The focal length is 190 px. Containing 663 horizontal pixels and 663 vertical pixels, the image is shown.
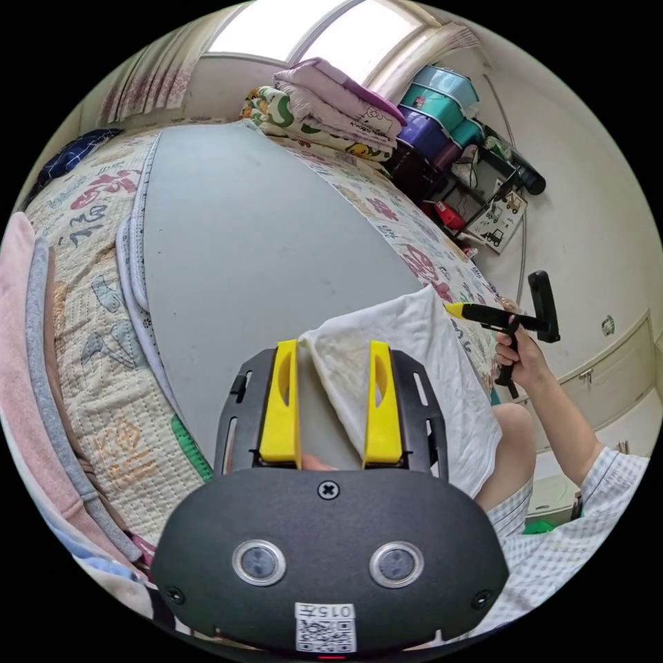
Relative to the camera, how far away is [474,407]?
0.344m

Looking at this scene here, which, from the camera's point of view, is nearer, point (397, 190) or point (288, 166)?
point (288, 166)

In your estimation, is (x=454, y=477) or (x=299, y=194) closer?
(x=454, y=477)

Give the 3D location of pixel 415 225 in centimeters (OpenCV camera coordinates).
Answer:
(41.1, -55.8, 82.1)

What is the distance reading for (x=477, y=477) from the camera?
260mm

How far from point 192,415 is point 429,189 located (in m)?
2.689

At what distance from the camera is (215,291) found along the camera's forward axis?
205 millimetres

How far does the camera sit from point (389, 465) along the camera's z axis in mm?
61

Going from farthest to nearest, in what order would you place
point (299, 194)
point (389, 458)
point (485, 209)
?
1. point (485, 209)
2. point (299, 194)
3. point (389, 458)

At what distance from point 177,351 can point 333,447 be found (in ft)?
0.630

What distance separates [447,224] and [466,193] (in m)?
0.738

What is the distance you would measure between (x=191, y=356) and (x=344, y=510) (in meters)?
0.192

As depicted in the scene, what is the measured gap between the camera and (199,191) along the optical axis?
0.867ft

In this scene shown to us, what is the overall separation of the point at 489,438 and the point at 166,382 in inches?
23.43

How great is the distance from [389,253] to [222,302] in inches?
16.06

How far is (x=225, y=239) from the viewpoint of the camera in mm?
244

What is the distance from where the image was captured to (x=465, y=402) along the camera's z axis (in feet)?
1.106

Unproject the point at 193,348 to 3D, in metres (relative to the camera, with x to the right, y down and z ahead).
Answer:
(-0.143, 0.011, 0.168)

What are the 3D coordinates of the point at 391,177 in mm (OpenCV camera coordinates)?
(538, -1463, 1361)

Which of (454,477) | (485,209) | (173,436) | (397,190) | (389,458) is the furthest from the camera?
(485,209)

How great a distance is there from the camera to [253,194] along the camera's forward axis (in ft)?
1.077

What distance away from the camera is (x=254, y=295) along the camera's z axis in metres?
0.228
